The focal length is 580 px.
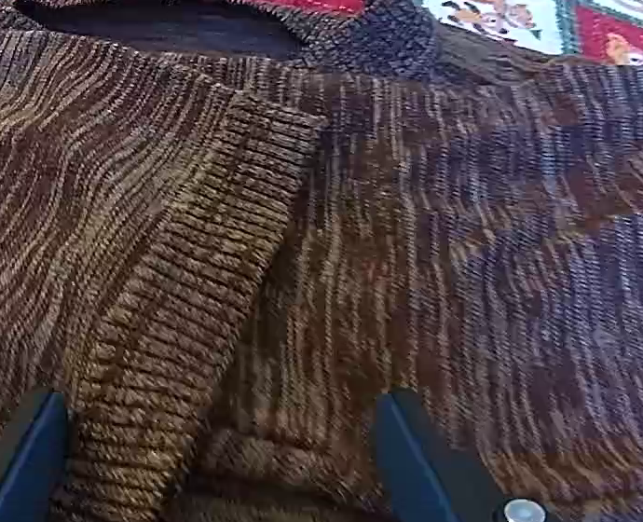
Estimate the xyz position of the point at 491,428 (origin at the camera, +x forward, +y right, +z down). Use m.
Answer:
(0.125, 0.040, 0.038)

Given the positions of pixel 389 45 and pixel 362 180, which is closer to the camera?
pixel 362 180

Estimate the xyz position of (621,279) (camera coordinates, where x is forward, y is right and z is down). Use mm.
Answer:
(150, 88, 6)

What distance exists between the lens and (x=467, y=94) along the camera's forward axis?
188 mm

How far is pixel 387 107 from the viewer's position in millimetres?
174

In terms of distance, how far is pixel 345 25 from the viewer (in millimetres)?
197

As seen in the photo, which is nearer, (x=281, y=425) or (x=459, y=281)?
(x=281, y=425)

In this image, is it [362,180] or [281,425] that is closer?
[281,425]

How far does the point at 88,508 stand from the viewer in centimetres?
10.0

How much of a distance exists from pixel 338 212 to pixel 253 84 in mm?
53

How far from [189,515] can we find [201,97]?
0.119 m

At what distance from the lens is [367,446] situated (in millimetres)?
119

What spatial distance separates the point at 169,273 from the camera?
0.132 m

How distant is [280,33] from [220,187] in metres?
0.090

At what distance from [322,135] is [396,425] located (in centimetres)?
9.4

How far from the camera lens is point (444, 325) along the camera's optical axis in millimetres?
138

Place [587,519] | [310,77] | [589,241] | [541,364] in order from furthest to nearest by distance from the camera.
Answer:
1. [310,77]
2. [589,241]
3. [541,364]
4. [587,519]

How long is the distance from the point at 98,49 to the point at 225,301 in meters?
0.103

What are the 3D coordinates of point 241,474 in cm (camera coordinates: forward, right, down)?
(11.3, -1.5, 4.5)

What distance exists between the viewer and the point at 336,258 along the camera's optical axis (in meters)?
0.146

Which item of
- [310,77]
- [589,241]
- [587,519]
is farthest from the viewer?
[310,77]

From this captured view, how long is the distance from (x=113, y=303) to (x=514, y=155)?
0.127 m

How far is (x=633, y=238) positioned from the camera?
0.158 meters
